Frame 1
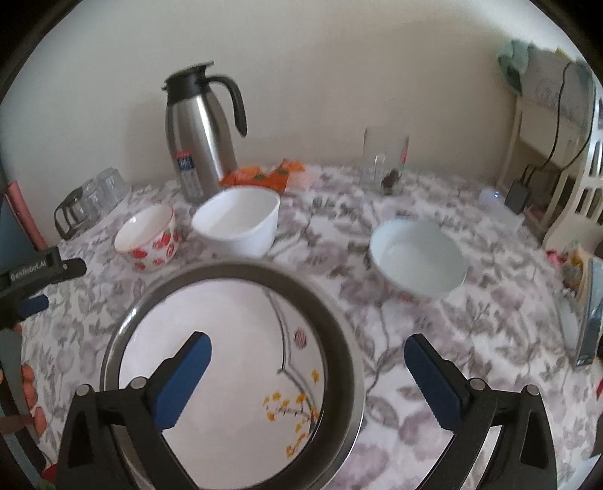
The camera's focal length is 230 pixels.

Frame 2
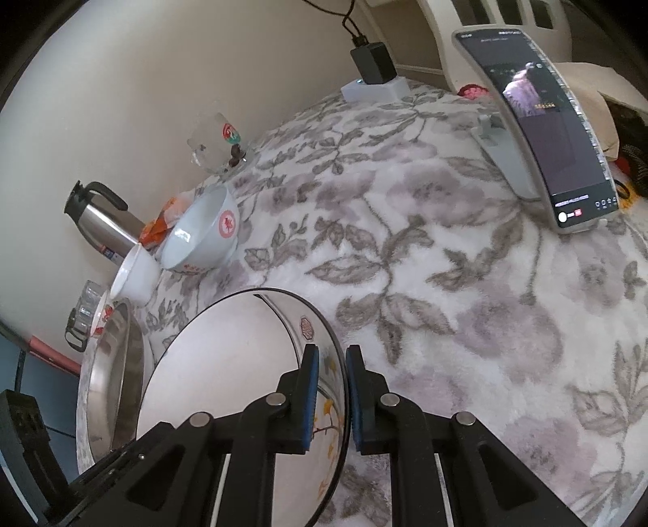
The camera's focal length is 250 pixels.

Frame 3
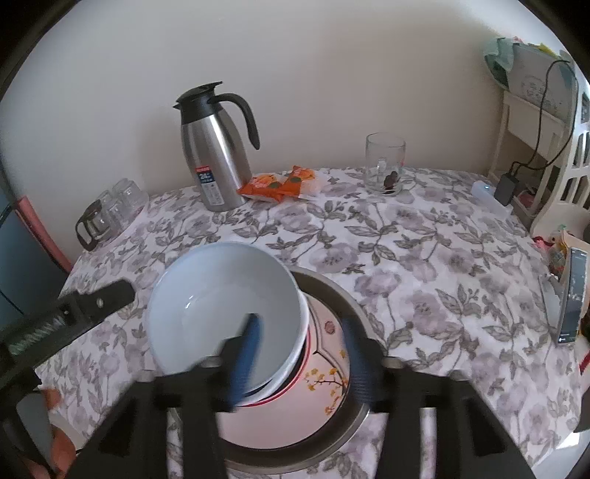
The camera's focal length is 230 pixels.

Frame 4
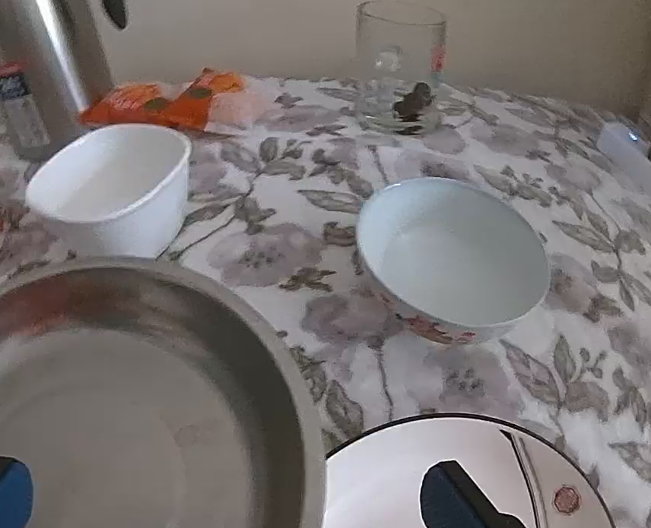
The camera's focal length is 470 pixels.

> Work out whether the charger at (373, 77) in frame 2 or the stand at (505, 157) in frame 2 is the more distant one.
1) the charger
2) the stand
1
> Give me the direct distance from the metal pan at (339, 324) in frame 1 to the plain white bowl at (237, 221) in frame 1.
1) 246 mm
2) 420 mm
1
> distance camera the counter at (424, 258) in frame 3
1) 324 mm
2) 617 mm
1
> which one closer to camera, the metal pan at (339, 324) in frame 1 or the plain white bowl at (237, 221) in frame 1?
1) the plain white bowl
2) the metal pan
2
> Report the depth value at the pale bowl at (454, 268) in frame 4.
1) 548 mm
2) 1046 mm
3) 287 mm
3
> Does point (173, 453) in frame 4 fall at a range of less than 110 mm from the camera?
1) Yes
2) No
2
